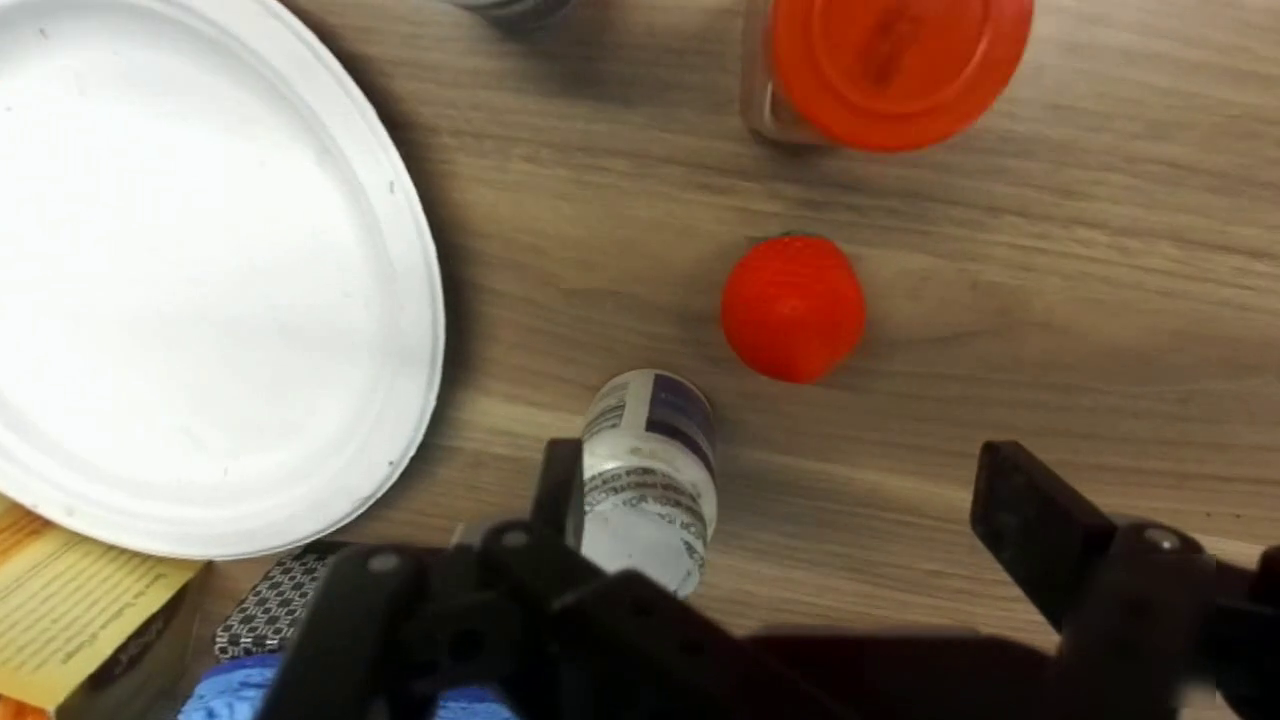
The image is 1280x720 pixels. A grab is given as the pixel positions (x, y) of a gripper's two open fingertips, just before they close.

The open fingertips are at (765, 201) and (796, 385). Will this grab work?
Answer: Yes

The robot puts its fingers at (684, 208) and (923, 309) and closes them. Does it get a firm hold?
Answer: Yes

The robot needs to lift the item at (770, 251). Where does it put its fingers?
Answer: [[766, 172], [814, 405]]

